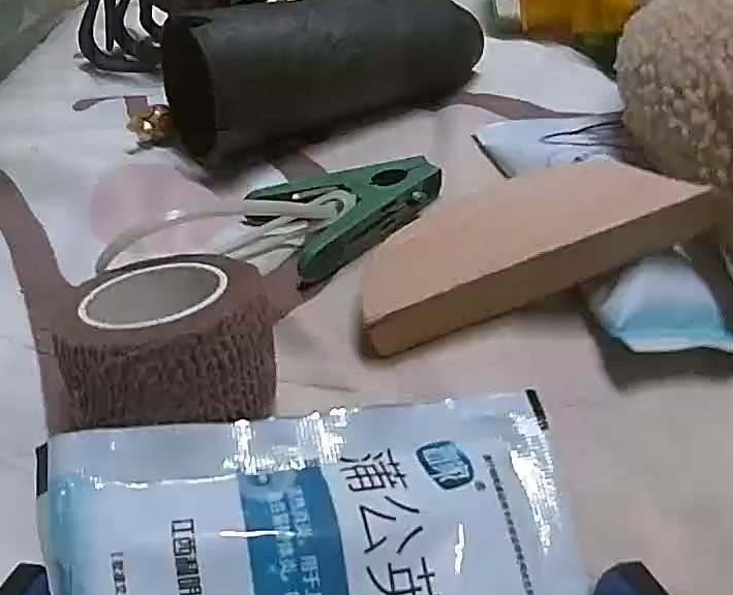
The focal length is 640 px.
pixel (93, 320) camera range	109 millimetres
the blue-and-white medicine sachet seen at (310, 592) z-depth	88 millimetres
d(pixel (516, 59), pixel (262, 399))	181 millimetres
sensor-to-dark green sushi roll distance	can't see any dark green sushi roll
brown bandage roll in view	yes
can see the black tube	yes
